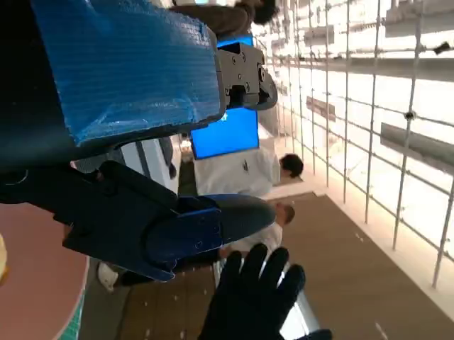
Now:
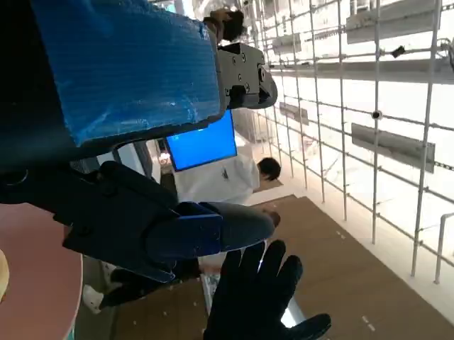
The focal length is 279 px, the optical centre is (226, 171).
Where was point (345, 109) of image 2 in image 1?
[375, 107]
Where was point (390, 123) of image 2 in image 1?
[424, 125]
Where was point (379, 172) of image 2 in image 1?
[407, 176]
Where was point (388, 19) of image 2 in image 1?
[432, 12]
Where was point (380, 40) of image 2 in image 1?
[422, 35]
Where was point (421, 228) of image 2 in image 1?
[447, 238]
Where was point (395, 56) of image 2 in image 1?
[437, 53]
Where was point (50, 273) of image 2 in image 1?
[54, 260]
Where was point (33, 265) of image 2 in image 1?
[38, 252]
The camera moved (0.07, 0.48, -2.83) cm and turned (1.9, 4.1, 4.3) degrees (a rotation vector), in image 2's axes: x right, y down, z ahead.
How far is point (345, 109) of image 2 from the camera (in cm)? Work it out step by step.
Match in image 1: (375, 107)
Lens distortion: small
With the camera's turn undone = (375, 107) rotated by (-1.9, -4.1, -4.3) degrees = (345, 109)
Disparity in x = 345 − 345 = 0 px, too small to triangulate
Depth ≈ 342.1 cm
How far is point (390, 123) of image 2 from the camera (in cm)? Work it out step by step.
Match in image 1: (424, 125)
Lens distortion: small
With the camera's turn undone = (424, 125) rotated by (-1.9, -4.1, -4.3) degrees = (391, 123)
Disparity in x = 391 − 390 = 1 px, too small to triangulate
Depth ≈ 282.5 cm
